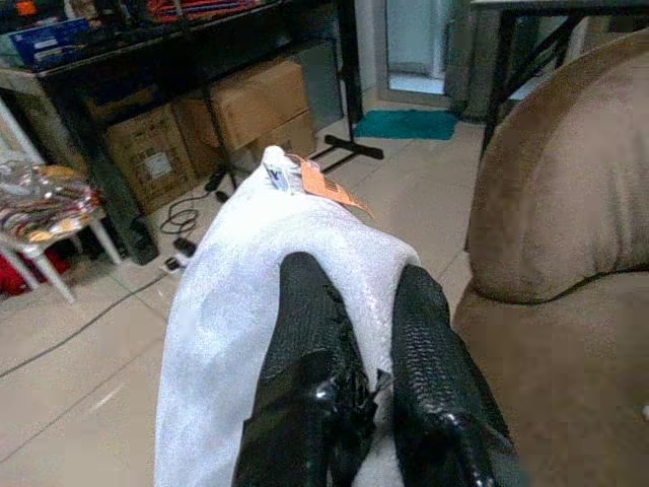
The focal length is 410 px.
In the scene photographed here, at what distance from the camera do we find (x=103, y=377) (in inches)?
43.03

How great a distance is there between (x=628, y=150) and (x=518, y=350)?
1.019ft

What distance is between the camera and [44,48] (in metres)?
1.303

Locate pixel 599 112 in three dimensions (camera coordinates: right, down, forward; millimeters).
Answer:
(371, -170, 556)

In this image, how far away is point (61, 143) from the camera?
51.24 inches

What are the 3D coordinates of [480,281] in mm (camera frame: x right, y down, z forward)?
(232, 64, 614)

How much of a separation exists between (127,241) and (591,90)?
1.344 m

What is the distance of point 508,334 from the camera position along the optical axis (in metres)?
0.594

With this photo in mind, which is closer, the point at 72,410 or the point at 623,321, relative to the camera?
the point at 623,321

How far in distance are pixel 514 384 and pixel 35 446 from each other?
106.5cm

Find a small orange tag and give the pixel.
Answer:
[321,185]

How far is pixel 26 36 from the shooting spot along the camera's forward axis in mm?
1282

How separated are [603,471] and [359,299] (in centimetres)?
52.2

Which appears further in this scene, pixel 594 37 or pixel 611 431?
pixel 594 37

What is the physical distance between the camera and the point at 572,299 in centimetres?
61.3

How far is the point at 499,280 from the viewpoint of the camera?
59.0cm

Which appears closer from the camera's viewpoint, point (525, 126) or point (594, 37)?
point (525, 126)

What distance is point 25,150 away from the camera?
4.508ft
